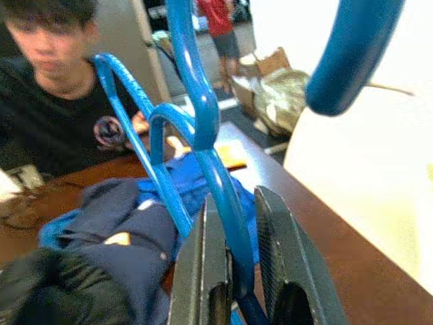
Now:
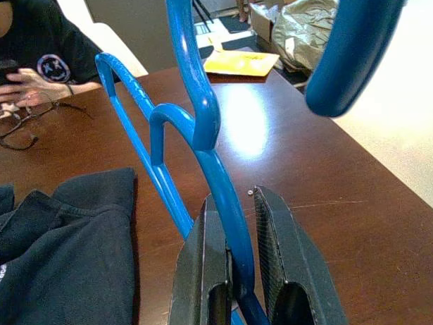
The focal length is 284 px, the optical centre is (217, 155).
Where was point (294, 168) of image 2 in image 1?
hidden
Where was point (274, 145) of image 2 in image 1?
hidden
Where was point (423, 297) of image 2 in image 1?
out of view
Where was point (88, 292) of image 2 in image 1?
out of view
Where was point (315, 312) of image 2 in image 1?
on the gripper
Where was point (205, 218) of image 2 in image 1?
on the gripper
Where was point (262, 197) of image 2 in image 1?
on the gripper
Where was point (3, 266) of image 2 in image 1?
out of view
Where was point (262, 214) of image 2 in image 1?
on the gripper
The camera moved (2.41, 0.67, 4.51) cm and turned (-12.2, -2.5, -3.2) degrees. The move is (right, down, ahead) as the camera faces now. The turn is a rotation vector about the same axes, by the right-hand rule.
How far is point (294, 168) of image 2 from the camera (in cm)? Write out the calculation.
In image 1: hidden, so can't triangulate
Depth by eye ≈ 32.8 cm
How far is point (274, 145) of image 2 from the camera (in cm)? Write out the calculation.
In image 1: hidden, so can't triangulate
Depth by eye ≈ 36.5 cm
